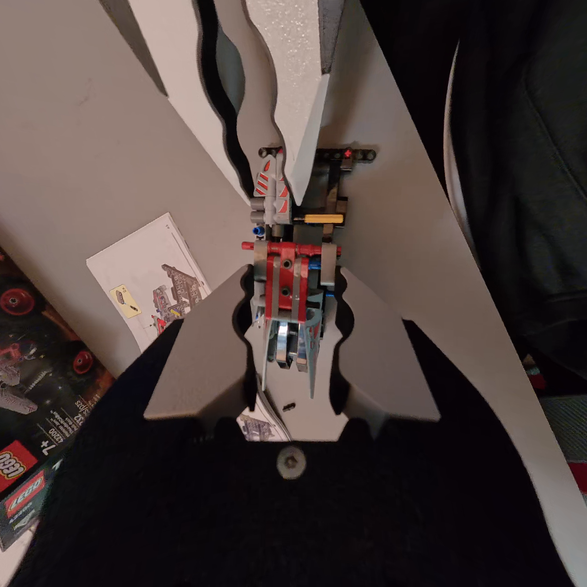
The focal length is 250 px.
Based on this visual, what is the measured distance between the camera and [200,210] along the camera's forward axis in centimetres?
23.1

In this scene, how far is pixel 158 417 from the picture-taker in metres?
0.062

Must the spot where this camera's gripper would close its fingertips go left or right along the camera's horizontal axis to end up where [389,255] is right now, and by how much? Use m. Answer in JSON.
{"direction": "right", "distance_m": 0.082}

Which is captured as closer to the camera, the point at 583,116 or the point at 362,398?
the point at 362,398

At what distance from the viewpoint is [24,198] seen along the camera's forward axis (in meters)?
0.265

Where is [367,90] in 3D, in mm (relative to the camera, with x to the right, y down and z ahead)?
(53, -146, 176)

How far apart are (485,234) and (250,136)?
0.707 feet

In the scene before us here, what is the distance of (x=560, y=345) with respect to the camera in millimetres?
217

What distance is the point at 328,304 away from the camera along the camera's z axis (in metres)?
0.237

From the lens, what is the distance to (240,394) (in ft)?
0.231

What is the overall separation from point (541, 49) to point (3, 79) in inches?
16.46

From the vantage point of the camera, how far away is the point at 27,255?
291 mm

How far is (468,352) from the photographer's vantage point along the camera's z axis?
226 millimetres

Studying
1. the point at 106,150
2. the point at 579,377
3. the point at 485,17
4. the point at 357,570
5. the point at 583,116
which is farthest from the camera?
the point at 579,377

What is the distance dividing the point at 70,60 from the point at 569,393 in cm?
56.7

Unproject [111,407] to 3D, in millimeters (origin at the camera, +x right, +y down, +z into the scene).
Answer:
(-47, 30, 64)

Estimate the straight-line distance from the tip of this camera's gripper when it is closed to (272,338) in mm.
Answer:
53

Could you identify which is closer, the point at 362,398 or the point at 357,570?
the point at 357,570

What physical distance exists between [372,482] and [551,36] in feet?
0.760

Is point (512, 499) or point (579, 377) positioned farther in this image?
point (579, 377)

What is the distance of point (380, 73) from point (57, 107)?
28.1 cm

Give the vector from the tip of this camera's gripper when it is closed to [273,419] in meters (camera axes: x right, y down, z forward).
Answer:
(-0.024, 0.162, 0.135)

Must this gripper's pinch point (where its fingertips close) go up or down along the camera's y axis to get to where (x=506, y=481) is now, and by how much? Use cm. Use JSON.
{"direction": "down", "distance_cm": 5.3}

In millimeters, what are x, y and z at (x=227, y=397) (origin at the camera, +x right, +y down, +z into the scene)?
(-18, 28, 67)

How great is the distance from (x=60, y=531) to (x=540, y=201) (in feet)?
0.892

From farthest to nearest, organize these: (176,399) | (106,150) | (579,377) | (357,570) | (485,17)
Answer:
(579,377) → (106,150) → (485,17) → (176,399) → (357,570)

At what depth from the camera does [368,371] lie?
0.242ft
